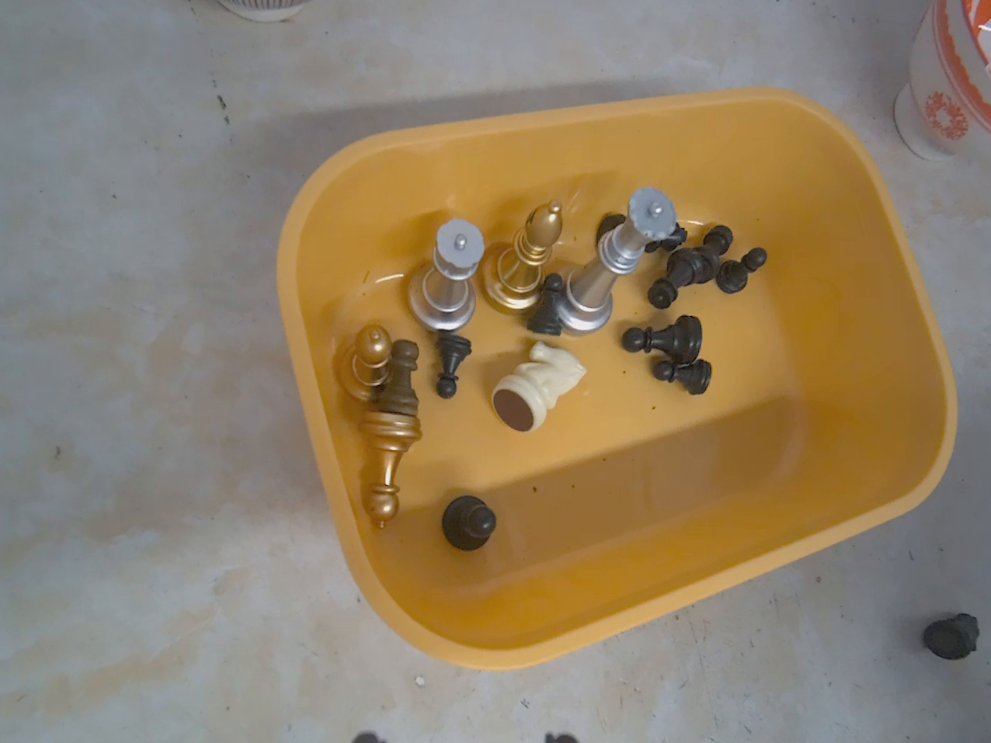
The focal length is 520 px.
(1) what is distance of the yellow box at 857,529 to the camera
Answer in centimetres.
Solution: That's 18.5 centimetres.
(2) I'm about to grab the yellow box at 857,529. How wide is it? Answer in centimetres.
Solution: I'd say 16.4 centimetres.
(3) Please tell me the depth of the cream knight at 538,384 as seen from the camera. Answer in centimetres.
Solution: Its depth is about 21.6 centimetres.
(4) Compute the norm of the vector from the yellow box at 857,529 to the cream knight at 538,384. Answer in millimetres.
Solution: roughly 123 millimetres
